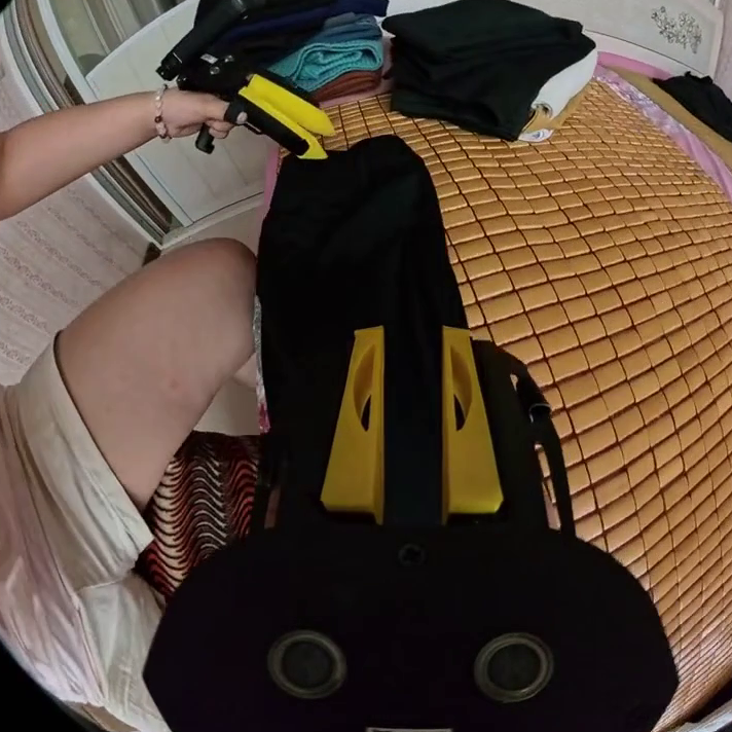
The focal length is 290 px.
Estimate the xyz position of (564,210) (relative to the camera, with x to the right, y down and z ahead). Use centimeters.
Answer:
(17.8, -13.9, 19.4)

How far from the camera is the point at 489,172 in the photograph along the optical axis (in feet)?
0.684

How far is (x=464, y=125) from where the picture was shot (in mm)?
239

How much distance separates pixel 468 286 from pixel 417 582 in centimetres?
21.0

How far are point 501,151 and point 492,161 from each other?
2.7cm

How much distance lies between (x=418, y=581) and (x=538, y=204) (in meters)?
0.272

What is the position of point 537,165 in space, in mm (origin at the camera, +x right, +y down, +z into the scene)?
(165, -198, 206)

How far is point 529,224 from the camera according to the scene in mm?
196

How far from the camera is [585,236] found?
0.186 m

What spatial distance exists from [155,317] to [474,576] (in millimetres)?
248

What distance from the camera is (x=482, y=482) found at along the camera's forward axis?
0.205 ft

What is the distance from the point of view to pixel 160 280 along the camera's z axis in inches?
7.87

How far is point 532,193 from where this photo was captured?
7.71 inches

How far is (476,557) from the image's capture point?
0.045 meters

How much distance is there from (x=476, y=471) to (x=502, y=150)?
310 millimetres

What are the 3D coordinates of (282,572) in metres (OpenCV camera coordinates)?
(-0.017, 0.040, 0.048)

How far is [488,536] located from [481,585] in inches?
0.40

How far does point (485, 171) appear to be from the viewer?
0.687 ft
